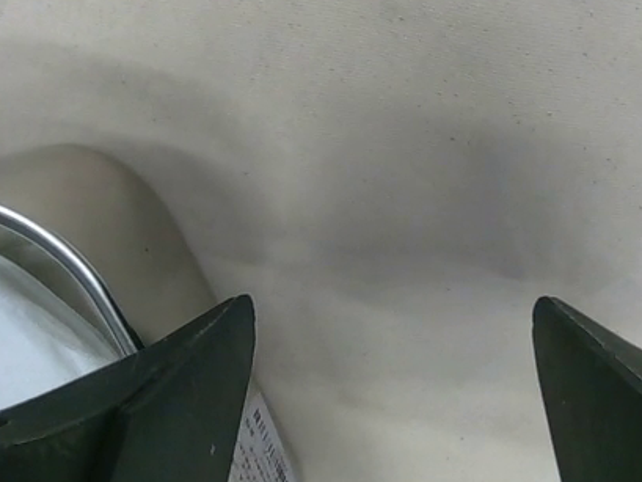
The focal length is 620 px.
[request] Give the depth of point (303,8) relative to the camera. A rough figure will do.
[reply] 0.13 metres
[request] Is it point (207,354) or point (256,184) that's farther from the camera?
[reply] point (256,184)
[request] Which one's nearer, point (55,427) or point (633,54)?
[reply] point (55,427)
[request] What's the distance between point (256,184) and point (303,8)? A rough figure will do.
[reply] 0.04 metres
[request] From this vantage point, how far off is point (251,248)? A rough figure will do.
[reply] 0.16 metres
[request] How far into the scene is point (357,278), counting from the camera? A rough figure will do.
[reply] 0.16 metres
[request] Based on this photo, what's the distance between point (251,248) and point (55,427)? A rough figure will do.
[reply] 0.09 metres
